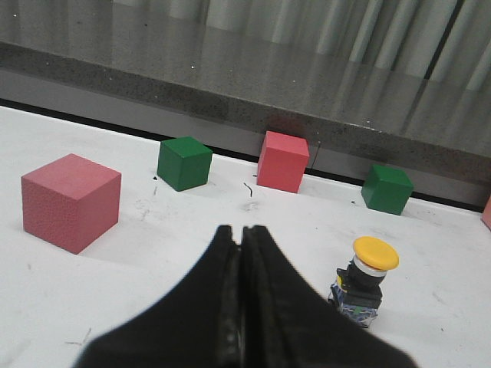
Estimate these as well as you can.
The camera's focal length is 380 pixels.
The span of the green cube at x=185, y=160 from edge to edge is 6.3 cm.
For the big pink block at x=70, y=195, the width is 9.2 cm.
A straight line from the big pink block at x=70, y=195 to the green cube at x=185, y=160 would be 15.4 cm long.
